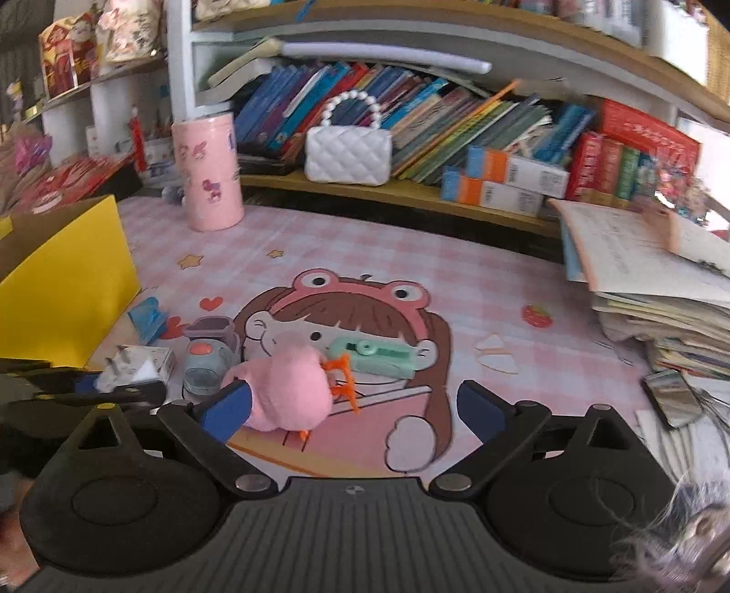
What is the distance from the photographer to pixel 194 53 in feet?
1.40

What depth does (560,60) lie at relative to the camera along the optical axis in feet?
1.29

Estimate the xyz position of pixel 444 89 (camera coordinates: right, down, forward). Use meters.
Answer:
(0.141, -0.324, 0.432)

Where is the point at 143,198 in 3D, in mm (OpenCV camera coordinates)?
(-447, -222, 604)

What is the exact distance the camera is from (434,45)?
1.446 feet

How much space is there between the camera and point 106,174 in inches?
21.75

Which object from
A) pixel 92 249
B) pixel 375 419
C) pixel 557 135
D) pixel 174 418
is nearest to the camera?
pixel 174 418

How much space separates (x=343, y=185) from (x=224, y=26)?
0.37m

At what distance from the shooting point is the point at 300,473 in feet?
0.64

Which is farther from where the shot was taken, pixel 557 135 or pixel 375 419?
pixel 557 135

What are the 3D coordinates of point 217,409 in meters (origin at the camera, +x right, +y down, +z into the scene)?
(-0.044, 0.035, 0.101)

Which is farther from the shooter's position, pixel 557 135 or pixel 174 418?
pixel 557 135

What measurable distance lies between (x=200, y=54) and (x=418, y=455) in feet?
2.21

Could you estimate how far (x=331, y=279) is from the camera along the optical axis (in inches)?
14.42

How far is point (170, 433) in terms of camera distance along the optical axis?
0.237 ft

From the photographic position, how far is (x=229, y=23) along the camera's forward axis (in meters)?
0.38

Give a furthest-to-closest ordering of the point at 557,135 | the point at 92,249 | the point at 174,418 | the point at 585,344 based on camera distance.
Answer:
the point at 557,135 > the point at 585,344 > the point at 92,249 > the point at 174,418

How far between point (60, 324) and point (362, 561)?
0.31 meters

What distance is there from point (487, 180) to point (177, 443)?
474 millimetres

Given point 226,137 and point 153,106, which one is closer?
point 226,137

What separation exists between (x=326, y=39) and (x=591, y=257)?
537 millimetres

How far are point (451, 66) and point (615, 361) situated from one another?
1.436ft

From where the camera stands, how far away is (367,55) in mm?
405
